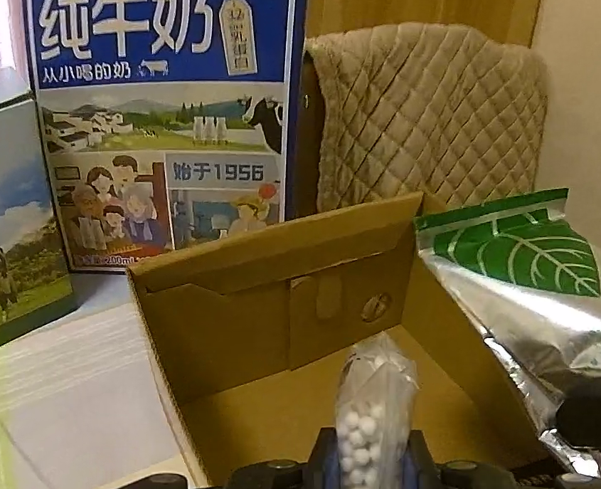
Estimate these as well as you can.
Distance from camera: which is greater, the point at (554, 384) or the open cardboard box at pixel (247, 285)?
the open cardboard box at pixel (247, 285)
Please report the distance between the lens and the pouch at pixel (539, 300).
17.3 centimetres
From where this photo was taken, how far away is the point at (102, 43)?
37.0 centimetres
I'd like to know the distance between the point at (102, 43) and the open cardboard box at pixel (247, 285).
22.2 centimetres
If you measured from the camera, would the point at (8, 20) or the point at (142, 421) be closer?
the point at (142, 421)
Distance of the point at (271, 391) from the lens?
37.8 centimetres
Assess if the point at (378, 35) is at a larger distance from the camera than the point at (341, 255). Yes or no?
yes
